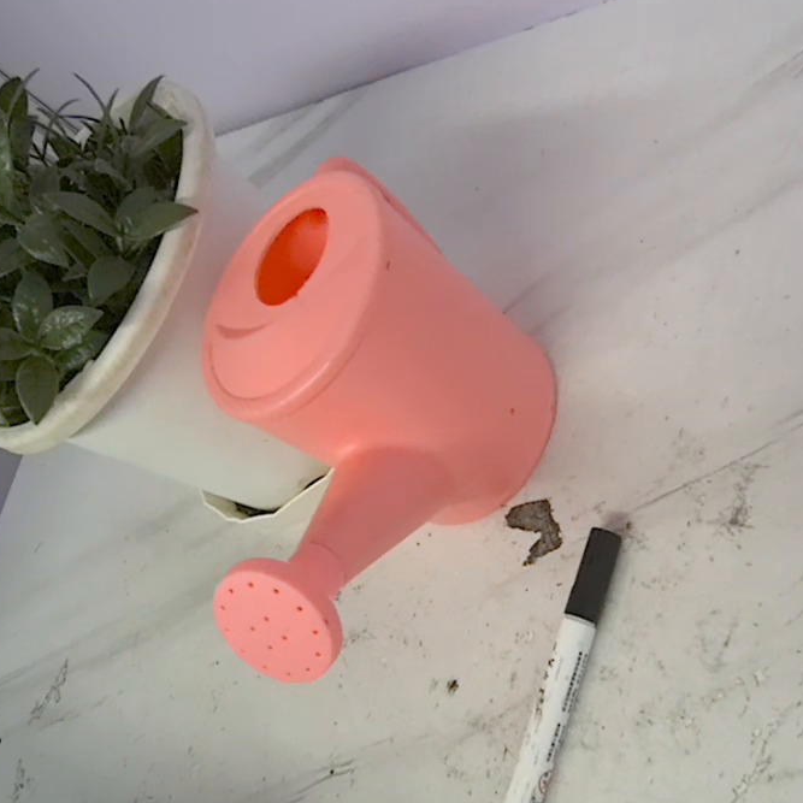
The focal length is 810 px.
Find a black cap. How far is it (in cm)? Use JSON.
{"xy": [597, 566], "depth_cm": 31.3}
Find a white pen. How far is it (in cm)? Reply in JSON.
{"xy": [533, 777], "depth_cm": 30.0}
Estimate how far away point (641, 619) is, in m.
0.308
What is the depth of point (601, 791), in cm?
29.6
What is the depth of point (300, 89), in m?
0.570
